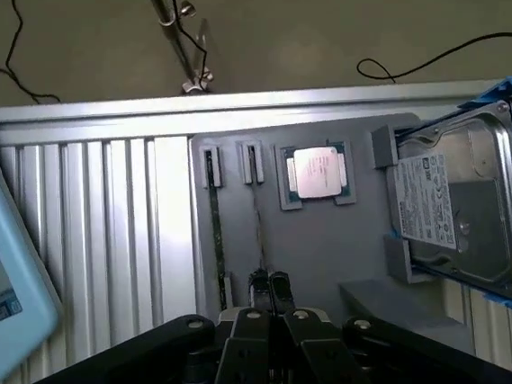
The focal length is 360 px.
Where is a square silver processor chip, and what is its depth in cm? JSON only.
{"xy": [318, 167], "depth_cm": 30.2}
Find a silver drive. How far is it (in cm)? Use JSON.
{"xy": [476, 140], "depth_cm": 18.8}
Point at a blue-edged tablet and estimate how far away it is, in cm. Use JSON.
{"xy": [4, 298], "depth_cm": 27.8}
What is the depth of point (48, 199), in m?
0.317
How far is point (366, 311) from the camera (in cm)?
24.1
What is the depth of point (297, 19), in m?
1.226
